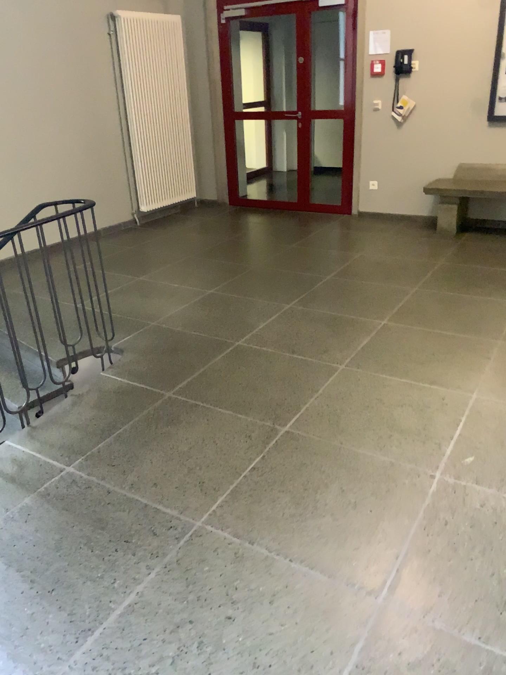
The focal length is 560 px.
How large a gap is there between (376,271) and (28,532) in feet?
10.8

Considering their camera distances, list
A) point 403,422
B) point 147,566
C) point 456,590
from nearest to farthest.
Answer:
point 456,590 < point 147,566 < point 403,422

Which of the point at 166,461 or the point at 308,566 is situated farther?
the point at 166,461

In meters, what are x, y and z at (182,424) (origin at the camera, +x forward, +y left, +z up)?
(2.65, 0.33, -0.45)

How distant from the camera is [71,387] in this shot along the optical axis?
308 centimetres

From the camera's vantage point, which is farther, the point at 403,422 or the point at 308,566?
the point at 403,422

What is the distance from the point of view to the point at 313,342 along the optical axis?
3.38m

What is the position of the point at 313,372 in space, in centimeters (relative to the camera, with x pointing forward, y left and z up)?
(305, -34, -23)

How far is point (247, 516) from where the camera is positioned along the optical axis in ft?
6.78

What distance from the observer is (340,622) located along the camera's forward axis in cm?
165

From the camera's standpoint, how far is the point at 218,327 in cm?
365

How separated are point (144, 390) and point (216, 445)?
0.64 m

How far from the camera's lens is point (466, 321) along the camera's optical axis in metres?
3.54

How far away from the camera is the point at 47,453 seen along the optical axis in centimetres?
248

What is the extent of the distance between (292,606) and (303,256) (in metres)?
3.60

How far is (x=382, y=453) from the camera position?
2.37 m

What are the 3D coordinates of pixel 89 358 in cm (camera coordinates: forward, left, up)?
(326, 95, -17)

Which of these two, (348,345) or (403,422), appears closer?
(403,422)

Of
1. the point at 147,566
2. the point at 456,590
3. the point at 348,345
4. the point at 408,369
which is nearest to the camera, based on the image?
the point at 456,590

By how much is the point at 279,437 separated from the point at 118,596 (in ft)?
3.25

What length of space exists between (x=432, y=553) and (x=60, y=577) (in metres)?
1.24

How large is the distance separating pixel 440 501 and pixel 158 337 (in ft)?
6.64

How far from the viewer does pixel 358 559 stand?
6.09ft
